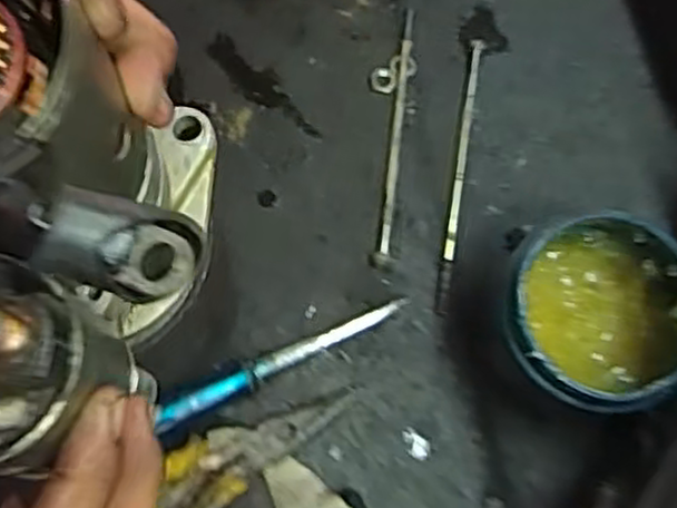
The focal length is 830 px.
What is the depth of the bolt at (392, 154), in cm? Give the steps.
Edges: (407, 9), (377, 268)
Real size ≈ 15.8 cm
Size in pixels = √((407 - 377)² + (268 - 9)²) = 261 px
Distance from the camera = focal length · real size / size in pixels = 830 · 15.8 / 261 = 50.2 cm
